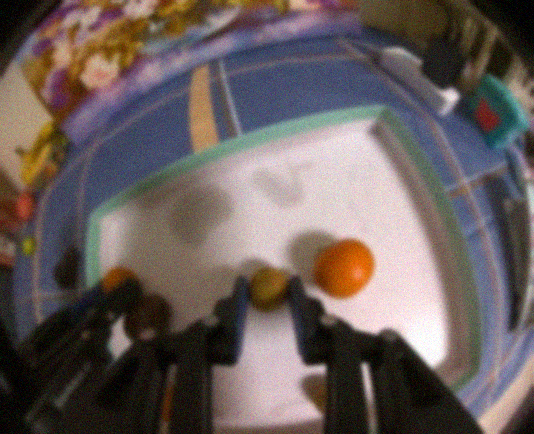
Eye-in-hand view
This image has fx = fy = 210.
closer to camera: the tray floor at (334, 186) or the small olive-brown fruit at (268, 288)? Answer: the small olive-brown fruit
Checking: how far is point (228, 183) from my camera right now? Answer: approximately 0.157m
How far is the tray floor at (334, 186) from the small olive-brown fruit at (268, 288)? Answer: approximately 0.087m
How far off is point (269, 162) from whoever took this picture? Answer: approximately 0.156m
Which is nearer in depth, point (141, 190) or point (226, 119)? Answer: point (141, 190)
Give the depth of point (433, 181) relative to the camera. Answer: approximately 0.107m
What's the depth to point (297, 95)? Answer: approximately 0.172m
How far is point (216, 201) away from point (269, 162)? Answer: approximately 0.052m
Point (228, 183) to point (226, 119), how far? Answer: approximately 0.071m
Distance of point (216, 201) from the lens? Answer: approximately 0.155m
